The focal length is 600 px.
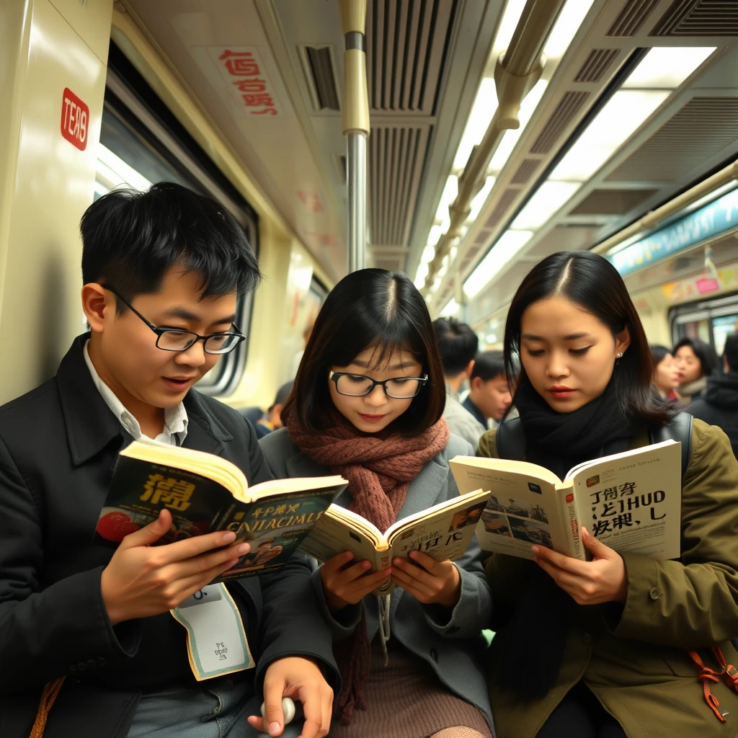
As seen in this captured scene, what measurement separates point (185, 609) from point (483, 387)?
9.39 ft

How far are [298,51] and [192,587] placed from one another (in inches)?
103

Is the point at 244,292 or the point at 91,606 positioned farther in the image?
the point at 244,292

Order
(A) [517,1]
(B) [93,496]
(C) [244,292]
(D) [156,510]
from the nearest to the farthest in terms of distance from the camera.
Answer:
(D) [156,510] < (B) [93,496] < (C) [244,292] < (A) [517,1]

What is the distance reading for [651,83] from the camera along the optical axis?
3.17 m

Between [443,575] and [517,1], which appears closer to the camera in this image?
[443,575]

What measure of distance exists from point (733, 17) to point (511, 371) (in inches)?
80.9

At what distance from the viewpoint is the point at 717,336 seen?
736 cm

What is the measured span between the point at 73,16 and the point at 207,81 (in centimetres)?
160

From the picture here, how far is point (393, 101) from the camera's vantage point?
10.9 feet

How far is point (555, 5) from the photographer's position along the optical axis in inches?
82.2

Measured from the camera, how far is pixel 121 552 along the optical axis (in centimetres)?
100

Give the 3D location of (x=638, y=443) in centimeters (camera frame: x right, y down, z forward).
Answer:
(67, 19, 150)

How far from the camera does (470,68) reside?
298 cm

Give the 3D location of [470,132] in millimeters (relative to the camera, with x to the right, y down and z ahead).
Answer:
(631, -1460, 3723)

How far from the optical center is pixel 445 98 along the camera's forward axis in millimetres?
3268

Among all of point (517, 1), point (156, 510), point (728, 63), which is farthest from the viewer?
point (728, 63)

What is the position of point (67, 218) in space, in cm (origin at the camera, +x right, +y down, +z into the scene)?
(-83, -41, 165)

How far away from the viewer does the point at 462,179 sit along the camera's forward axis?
409 centimetres

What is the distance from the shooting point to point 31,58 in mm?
1451

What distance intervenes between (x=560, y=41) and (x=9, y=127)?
240 centimetres

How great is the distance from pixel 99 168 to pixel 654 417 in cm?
277
